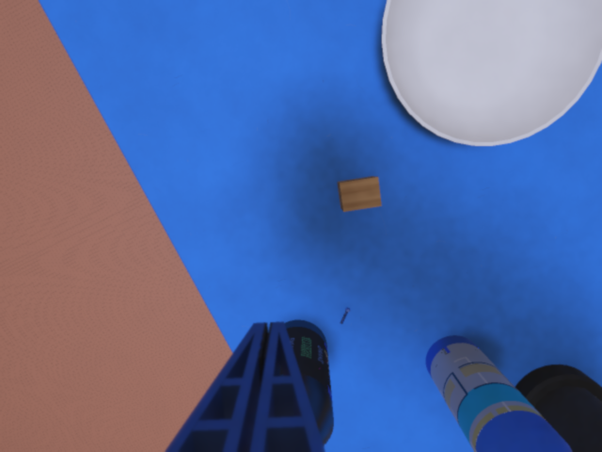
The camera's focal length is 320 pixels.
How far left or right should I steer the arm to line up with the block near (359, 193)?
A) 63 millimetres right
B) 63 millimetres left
A
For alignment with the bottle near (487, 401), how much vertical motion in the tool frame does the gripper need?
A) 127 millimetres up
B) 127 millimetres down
B
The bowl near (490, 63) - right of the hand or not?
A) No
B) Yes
B
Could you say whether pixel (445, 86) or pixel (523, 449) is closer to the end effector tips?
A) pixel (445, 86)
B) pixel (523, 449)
B
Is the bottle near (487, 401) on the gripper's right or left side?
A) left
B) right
B
